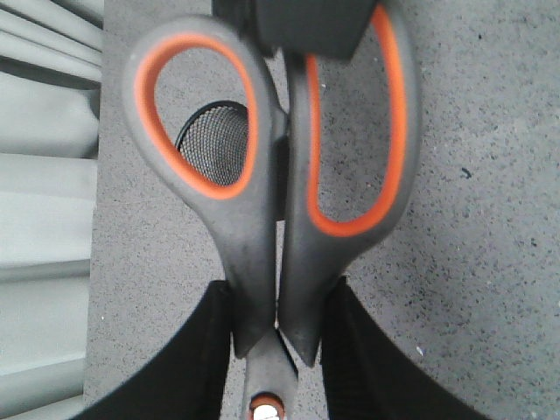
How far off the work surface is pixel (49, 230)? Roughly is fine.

It's 5 cm up.

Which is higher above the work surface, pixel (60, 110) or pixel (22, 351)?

Pixel (22, 351) is higher.

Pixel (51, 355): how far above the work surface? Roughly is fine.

Its height is 4 cm.

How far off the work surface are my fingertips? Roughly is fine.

The tips are 24 cm up.

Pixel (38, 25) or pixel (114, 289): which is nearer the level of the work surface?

Pixel (114, 289) is lower.

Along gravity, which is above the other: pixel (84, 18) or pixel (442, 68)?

It's pixel (84, 18).

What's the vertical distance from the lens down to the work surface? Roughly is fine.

The camera is at 34 cm.

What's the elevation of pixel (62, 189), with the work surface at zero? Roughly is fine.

It's 4 cm up.

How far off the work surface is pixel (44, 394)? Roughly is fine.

It's 3 cm up.

